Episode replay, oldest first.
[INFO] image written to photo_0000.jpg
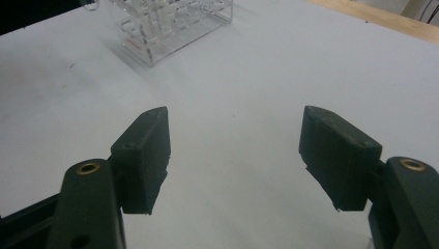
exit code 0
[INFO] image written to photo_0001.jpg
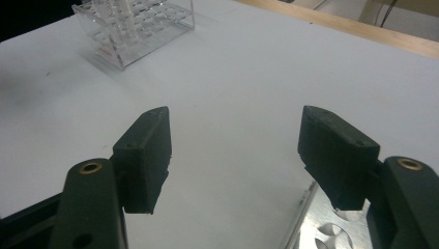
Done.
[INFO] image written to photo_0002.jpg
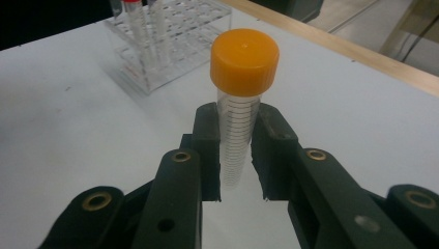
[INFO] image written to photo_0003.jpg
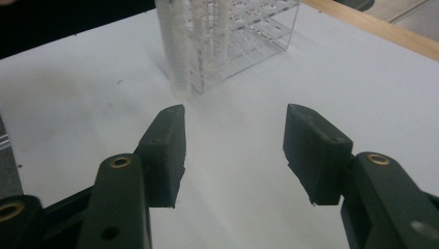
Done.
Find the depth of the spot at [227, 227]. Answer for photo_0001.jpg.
0.190m or so.

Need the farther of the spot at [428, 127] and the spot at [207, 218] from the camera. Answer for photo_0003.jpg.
The farther one is the spot at [428, 127].

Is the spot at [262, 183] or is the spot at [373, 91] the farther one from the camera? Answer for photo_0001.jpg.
I think the spot at [373, 91].

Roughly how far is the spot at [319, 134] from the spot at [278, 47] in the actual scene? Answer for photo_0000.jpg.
About 0.260m apart.

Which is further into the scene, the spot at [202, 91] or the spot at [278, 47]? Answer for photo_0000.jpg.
The spot at [278, 47] is the more distant one.

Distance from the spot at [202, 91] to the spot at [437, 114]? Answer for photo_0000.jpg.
approx 0.256m

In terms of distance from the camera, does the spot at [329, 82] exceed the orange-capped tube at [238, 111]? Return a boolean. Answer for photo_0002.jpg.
true

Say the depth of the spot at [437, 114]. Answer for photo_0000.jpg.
I'd estimate 0.238m.

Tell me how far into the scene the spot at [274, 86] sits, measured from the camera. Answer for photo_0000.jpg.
Its depth is about 0.270m.

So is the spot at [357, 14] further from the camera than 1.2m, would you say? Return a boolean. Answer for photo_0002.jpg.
true

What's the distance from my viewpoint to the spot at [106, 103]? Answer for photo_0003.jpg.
About 0.270m.

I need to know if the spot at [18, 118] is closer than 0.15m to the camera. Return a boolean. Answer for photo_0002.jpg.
false

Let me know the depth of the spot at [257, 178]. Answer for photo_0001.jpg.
It's roughly 0.219m from the lens.

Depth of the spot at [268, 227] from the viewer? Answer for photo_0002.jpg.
Estimated at 0.201m.

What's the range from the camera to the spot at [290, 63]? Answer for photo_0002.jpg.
Roughly 0.364m.

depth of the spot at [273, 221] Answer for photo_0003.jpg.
Around 0.188m.

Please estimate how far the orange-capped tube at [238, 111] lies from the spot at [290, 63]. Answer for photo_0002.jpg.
Just about 0.322m.

